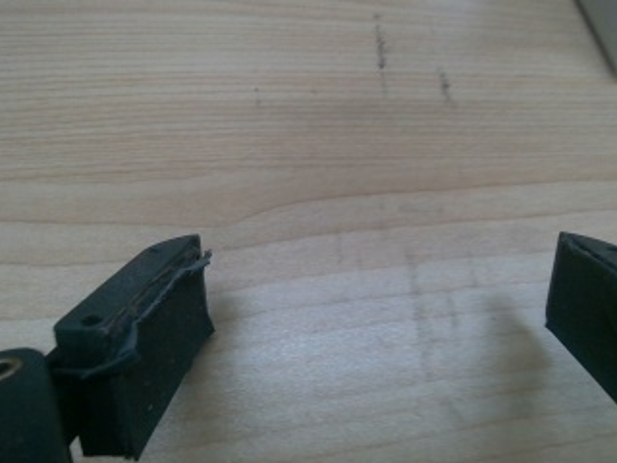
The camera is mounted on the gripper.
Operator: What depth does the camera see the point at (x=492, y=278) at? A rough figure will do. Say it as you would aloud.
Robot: eleven centimetres
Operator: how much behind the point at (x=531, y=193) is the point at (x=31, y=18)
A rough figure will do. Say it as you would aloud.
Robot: four centimetres
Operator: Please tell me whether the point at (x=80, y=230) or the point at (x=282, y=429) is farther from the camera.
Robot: the point at (x=80, y=230)
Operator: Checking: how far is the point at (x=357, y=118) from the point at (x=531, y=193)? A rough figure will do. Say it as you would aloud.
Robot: six centimetres
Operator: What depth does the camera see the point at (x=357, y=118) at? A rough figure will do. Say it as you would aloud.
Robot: fourteen centimetres
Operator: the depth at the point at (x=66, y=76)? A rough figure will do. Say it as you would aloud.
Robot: fifteen centimetres
